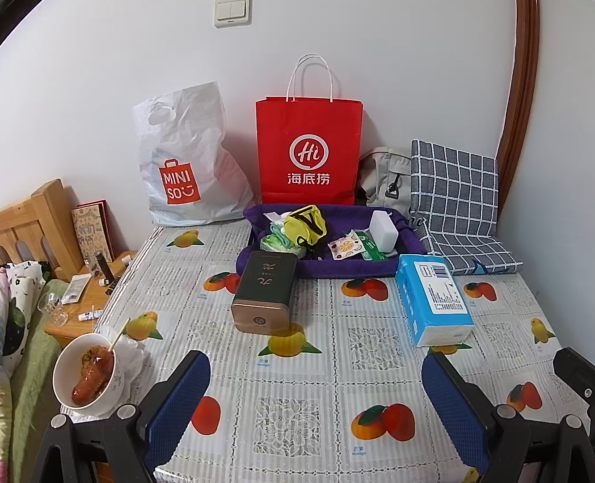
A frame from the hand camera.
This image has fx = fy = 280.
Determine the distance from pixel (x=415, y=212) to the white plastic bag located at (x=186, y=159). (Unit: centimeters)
Just about 49.7cm.
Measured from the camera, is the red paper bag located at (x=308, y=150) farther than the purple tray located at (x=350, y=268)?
yes
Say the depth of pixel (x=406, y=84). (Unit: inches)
Depth: 23.7in.
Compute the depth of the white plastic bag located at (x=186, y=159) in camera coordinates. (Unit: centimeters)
I'd estimate 50.7cm.
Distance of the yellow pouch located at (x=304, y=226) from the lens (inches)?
19.6in.
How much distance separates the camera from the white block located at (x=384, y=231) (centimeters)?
Approximately 50.9cm.
